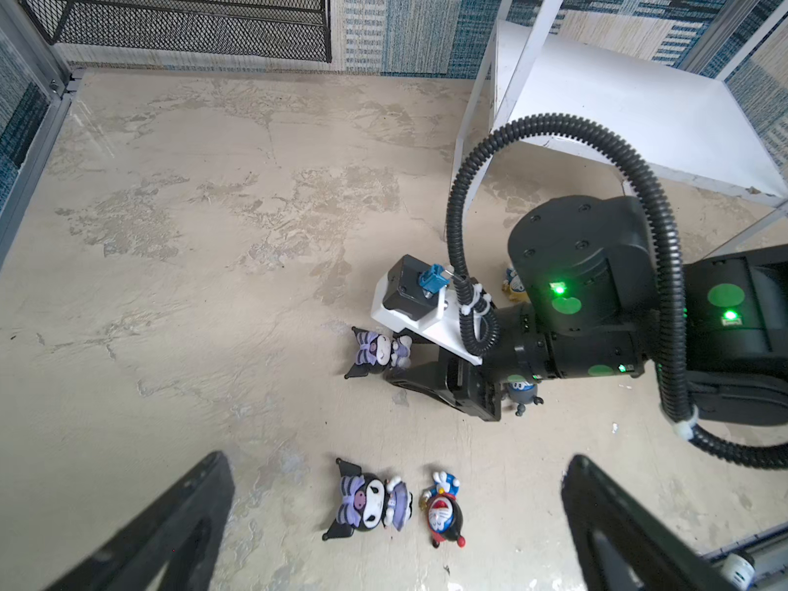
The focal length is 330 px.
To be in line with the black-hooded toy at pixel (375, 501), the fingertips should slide 20 millimeters left.
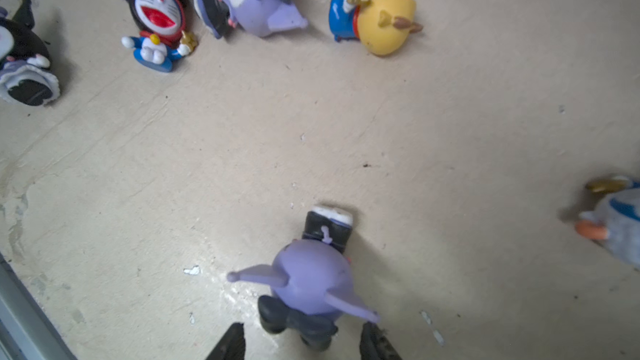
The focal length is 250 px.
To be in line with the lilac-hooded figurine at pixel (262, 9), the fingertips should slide 19 millimeters left.
